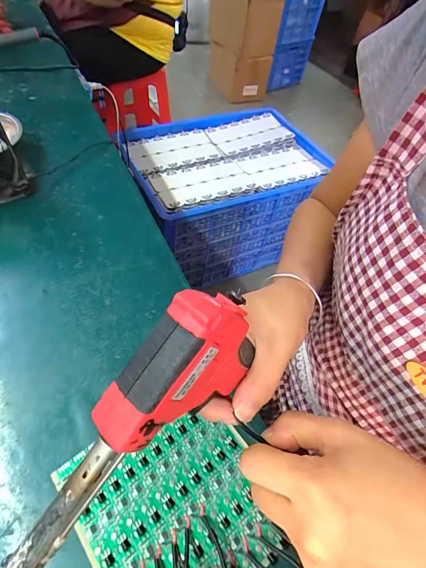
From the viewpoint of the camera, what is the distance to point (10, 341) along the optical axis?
1.093 feet

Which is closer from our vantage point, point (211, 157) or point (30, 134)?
point (30, 134)

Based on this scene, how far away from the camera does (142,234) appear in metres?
0.43

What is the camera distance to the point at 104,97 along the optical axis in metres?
0.82

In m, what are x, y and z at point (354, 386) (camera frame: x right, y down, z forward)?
(0.135, 0.098, 0.314)

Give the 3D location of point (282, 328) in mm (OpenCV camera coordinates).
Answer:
(48, 31, 225)

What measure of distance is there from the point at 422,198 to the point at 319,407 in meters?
0.23

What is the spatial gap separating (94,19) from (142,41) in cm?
17.7

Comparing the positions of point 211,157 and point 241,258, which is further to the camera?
point 241,258

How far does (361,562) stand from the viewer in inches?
6.31

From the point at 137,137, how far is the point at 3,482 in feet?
3.61

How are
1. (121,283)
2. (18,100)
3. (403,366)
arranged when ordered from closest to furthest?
(403,366) → (121,283) → (18,100)

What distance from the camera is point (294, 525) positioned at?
17.0 cm

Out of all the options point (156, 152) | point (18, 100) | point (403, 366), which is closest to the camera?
point (403, 366)

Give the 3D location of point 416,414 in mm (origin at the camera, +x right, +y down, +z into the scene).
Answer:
(144, 92, 234)

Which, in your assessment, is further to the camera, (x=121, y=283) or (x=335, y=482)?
(x=121, y=283)

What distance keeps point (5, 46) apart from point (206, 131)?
2.390ft

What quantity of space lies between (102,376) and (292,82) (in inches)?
110.85

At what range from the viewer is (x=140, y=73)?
1319 mm

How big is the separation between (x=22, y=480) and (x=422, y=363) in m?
0.32

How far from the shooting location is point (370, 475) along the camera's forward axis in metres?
0.17

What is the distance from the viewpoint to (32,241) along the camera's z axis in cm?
40.5

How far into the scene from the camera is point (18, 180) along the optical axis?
0.43 meters
